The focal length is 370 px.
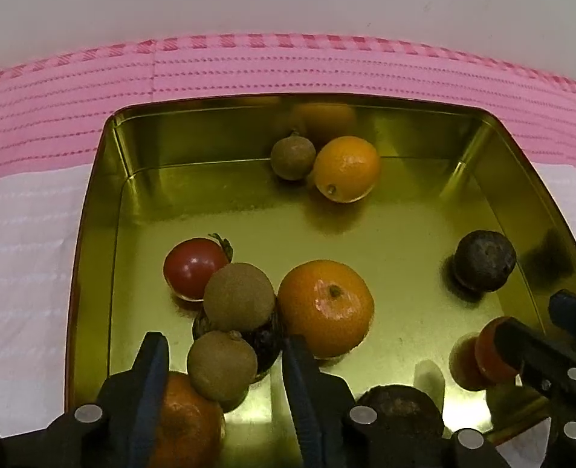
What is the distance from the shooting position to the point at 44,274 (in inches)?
6.36

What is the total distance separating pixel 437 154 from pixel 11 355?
281 mm

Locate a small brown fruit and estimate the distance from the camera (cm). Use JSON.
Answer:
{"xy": [222, 364], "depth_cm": 11.4}

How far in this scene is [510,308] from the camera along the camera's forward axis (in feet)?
0.616

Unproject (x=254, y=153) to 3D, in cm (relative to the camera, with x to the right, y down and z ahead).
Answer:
(-1.9, -4.8, 21.7)

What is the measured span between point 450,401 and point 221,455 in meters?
0.109

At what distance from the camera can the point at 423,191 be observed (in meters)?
0.227

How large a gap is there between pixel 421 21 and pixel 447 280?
280 mm

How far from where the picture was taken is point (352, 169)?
18.9 centimetres

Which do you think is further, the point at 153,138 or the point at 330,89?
the point at 330,89

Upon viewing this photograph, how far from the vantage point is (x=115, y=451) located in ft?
0.207

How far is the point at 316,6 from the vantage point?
0.988 ft

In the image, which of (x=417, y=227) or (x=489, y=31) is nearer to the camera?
(x=417, y=227)

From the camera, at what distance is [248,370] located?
0.388 ft

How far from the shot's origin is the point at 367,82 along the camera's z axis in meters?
0.291

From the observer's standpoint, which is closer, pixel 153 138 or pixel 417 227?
pixel 153 138

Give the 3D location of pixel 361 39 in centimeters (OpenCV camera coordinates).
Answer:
(8.0, -19.0, 32.8)

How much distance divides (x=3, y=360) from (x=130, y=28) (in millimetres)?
291
